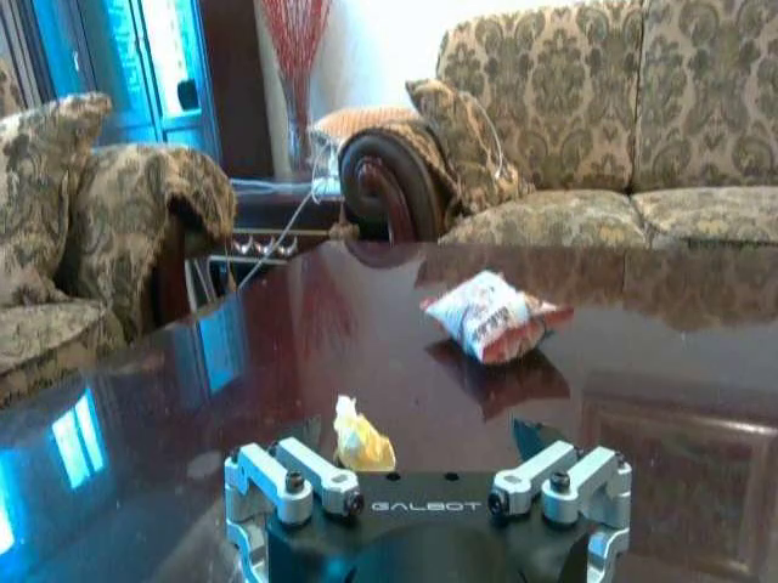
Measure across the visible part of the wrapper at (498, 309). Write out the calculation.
Physical size ≈ 7.2 cm
Edges: (473, 277), (529, 350)
Size in the image = √((529 − 473)² + (350 − 277)²) = 92 px
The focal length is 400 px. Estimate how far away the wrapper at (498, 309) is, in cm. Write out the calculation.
Depth = focal length × physical size ÷ size in the image = 400 × 7.2 ÷ 92 = 31.3 cm
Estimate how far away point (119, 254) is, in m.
0.814
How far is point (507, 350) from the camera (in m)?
0.297
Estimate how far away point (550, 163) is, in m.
1.425
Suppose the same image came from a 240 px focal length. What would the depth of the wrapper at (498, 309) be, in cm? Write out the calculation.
Depth = focal length × physical size ÷ size in the image = 240 × 7.2 ÷ 92 = 18.8 cm
